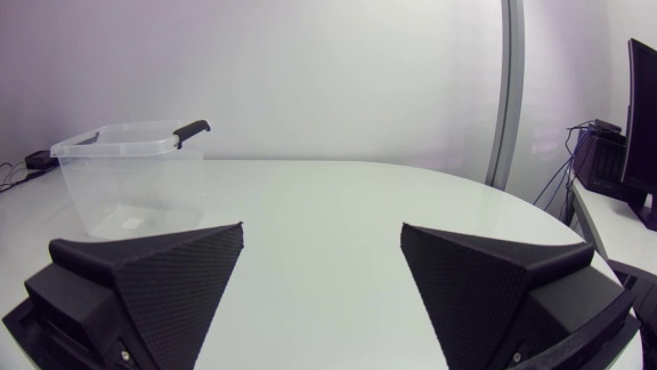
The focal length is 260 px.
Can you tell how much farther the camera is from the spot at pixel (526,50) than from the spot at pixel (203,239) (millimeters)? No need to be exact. 621mm, approximately.
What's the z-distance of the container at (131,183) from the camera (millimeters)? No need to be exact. Maybe 291mm.
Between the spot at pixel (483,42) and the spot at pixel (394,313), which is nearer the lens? The spot at pixel (394,313) sits closer.
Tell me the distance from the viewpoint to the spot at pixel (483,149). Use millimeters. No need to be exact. It's roughly 848mm from the lens.
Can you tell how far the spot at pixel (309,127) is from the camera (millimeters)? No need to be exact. Depth: 773mm.
